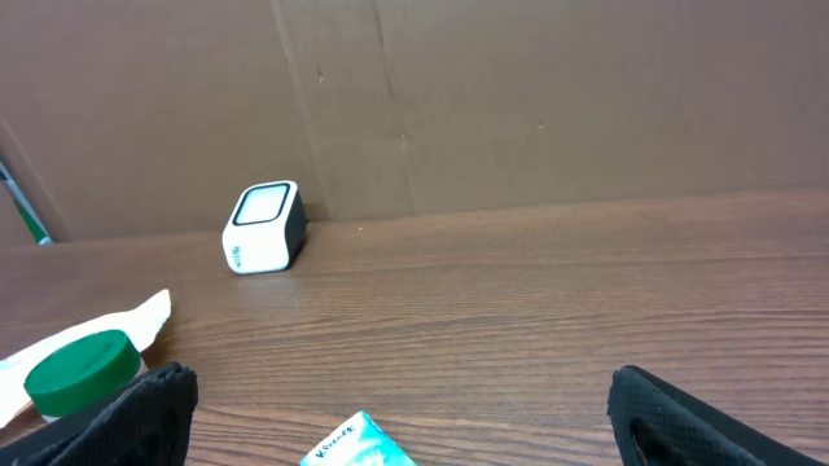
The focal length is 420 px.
Is 300mm more than the distance from the fingertips to the teal packet? Write 1 for yes and 0 for no.
1
distance left right from fingers to the green-lidded jar? No need to be exact.
Left by 229mm.
how far do I still have to push forward to be even with the green-lidded jar
No need to be exact.
156mm.
